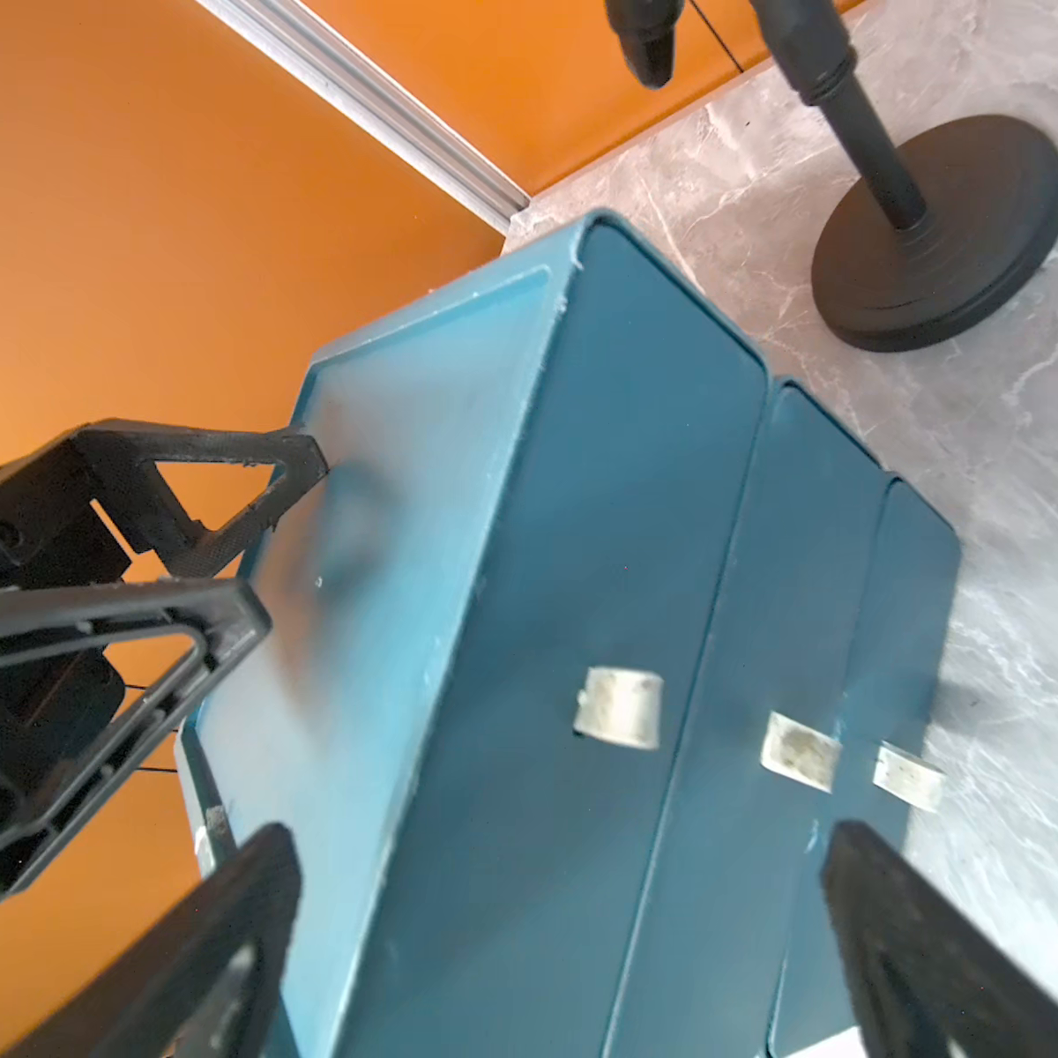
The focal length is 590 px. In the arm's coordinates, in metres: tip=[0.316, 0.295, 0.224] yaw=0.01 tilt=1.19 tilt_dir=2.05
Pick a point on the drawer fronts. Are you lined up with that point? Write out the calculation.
Drawer fronts: at (606, 548)
Spot straight below the gripper: (999, 870)
Error right in the image ≈ -0.002 m
Error up in the image ≈ 0.057 m
Image right, in the arm's axes = (cos(yaw), sin(yaw)) = (cos(0.01), sin(0.01)) = (1.000, 0.010)
Image up, in the arm's axes = (-sin(yaw), cos(yaw)) = (-0.010, 1.000)
Move = error right * image right + error up * image up = -0.002 * (1.000, 0.010) + 0.057 * (-0.010, 1.000) = (-0.003, 0.057) m
Target = tip + move = (0.316, 0.295) + (-0.003, 0.057) = (0.313, 0.352) m
Length of the move = sqrt((-0.003)^2 + 0.057^2) = 0.057 m
Lined up (within 0.02 m)? 0.057 >= 0.02, so no
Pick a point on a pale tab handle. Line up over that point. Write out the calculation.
Pale tab handle: at (615, 704)
Spot straight below the gripper: (999, 870)
Error right in the image ≈ -0.008 m
Error up in the image ≈ 0.027 m
Image right, in the arm's axes = (cos(yaw), sin(yaw)) = (cos(0.01), sin(0.01)) = (1.000, 0.010)
Image up, in the arm's axes = (-sin(yaw), cos(yaw)) = (-0.010, 1.000)
Move = error right * image right + error up * image up = -0.008 * (1.000, 0.010) + 0.027 * (-0.010, 1.000) = (-0.008, 0.027) m
Target = tip + move = (0.316, 0.295) + (-0.008, 0.027) = (0.308, 0.322) m
Length of the move = sqrt((-0.008)^2 + 0.027^2) = 0.028 m
Lined up before the move (within 0.02 m)? 0.028 >= 0.02, so no
